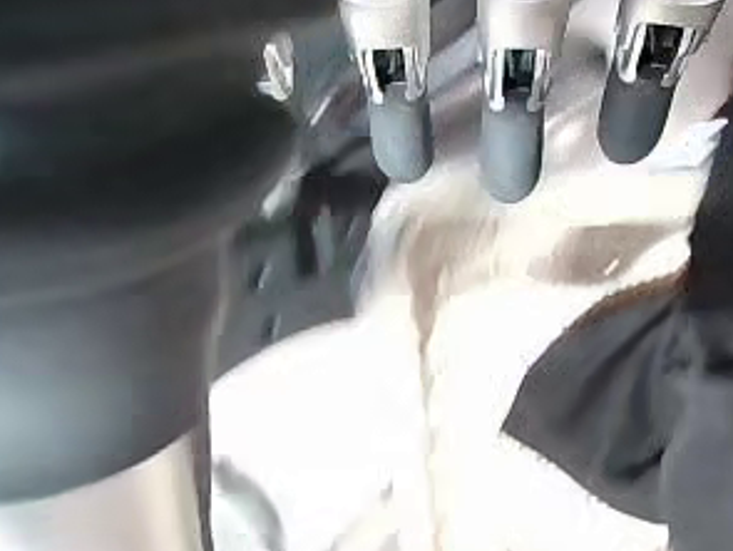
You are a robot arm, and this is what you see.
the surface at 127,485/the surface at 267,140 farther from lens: surface at 127,485
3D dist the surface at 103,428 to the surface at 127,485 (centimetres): 1.6
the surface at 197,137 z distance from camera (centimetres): 6.8
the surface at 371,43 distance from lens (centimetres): 16.5
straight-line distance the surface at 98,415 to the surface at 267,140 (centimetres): 3.3
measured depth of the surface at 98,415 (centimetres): 8.0
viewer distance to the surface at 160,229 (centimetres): 6.7
